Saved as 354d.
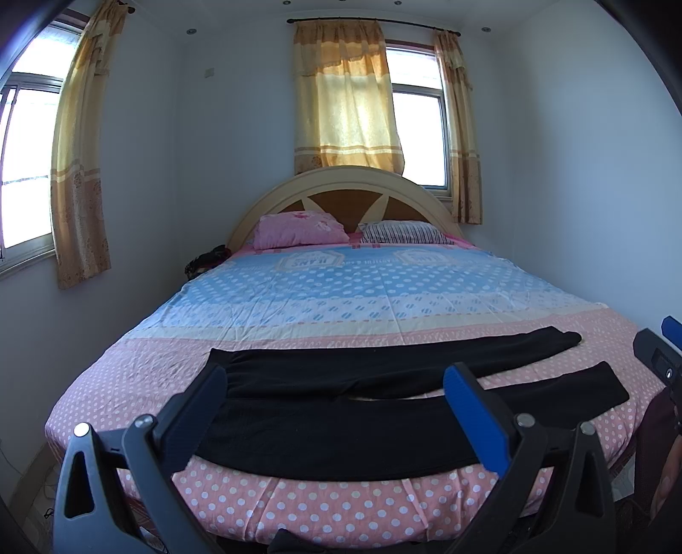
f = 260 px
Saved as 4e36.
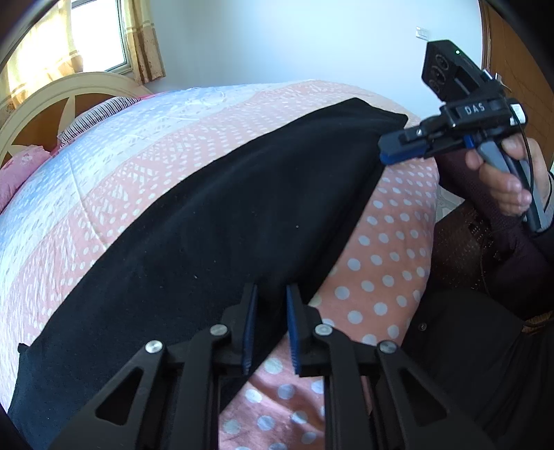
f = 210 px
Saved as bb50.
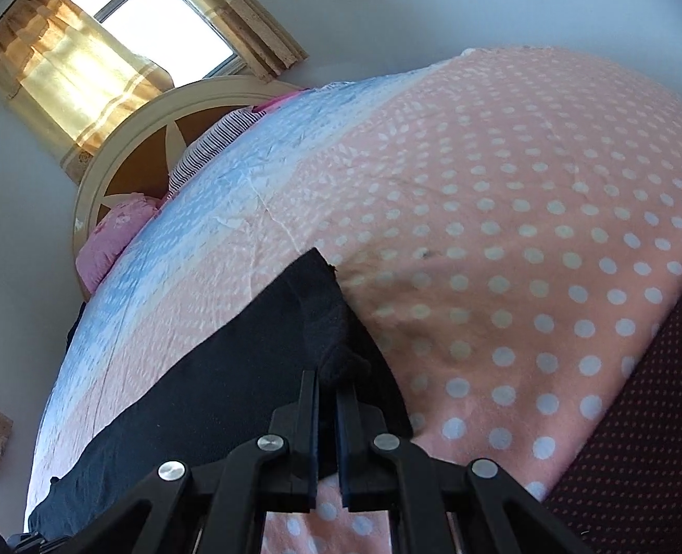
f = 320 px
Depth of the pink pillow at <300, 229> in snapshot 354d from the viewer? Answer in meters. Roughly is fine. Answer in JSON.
{"value_m": 1.6}

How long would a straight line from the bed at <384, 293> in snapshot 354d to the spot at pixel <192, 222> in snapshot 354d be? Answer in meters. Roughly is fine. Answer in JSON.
{"value_m": 1.9}

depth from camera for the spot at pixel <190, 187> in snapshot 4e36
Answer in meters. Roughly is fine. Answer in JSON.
{"value_m": 0.2}

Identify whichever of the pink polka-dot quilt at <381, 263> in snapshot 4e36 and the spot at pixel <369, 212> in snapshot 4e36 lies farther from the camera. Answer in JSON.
{"value": "spot at pixel <369, 212> in snapshot 4e36"}

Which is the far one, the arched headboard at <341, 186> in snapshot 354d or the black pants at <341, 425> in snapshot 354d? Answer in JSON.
{"value": "arched headboard"}

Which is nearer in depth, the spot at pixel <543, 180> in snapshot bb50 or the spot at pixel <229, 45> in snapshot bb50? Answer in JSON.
{"value": "spot at pixel <543, 180> in snapshot bb50"}

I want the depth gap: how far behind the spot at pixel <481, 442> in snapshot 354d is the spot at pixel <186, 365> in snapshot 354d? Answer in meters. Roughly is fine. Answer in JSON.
{"value_m": 0.4}

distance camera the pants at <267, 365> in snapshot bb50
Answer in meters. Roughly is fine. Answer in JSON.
{"value_m": 0.2}

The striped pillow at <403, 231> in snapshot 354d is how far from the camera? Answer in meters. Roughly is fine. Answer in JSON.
{"value_m": 1.7}

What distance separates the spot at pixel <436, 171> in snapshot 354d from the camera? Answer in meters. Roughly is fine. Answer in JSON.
{"value_m": 2.0}

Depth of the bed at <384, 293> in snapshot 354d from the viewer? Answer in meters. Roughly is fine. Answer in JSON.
{"value_m": 0.8}

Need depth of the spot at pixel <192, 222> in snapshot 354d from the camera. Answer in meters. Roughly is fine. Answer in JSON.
{"value_m": 2.0}

